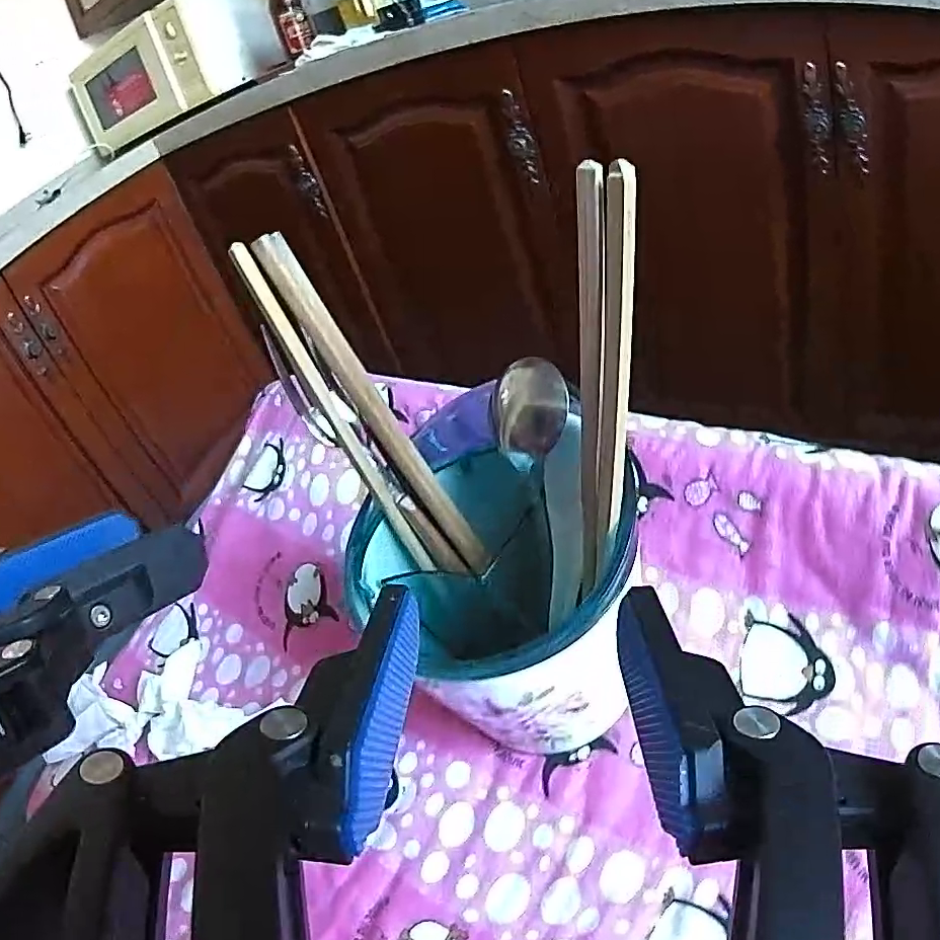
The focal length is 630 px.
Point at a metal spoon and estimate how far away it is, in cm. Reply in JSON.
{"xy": [532, 392], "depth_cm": 25.4}
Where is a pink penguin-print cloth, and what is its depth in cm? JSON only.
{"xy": [476, 890], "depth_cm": 23.3}
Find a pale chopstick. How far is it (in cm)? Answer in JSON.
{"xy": [273, 250], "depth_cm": 22.1}
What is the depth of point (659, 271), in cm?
86.6
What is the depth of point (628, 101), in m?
0.700
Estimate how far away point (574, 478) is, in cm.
24.7
